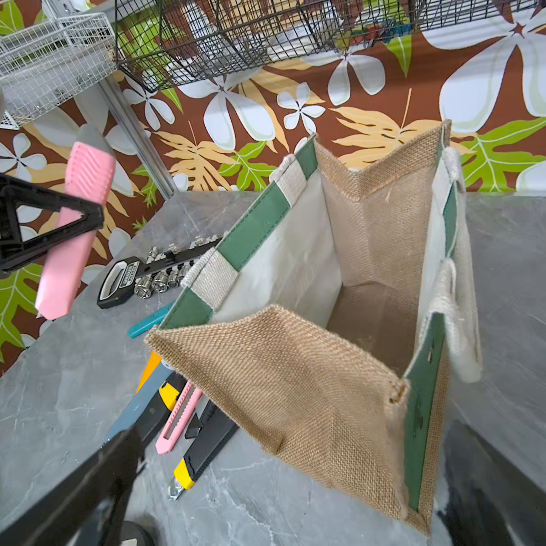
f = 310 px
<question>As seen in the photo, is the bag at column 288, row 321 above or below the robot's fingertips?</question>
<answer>Above.</answer>
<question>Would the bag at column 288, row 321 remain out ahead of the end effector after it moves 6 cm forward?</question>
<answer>Yes.</answer>
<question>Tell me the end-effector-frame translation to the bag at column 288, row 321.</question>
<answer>Right 0.1 cm, down 2.1 cm, forward 9.3 cm.</answer>
